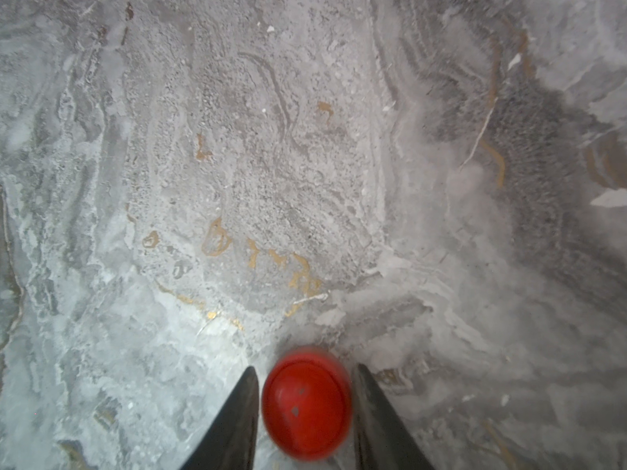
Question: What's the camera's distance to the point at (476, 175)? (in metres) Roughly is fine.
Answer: 0.11 m

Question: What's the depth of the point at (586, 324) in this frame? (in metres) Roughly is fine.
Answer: 0.09 m

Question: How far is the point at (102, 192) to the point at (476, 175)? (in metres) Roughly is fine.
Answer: 0.18 m

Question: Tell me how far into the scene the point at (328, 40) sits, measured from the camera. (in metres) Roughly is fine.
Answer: 0.13 m

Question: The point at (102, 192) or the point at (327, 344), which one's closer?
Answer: the point at (327, 344)

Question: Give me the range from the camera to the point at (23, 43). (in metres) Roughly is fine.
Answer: 0.16 m

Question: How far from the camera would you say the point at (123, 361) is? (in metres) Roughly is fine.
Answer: 0.12 m

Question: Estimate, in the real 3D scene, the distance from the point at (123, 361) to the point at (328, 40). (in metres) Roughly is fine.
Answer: 0.17 m

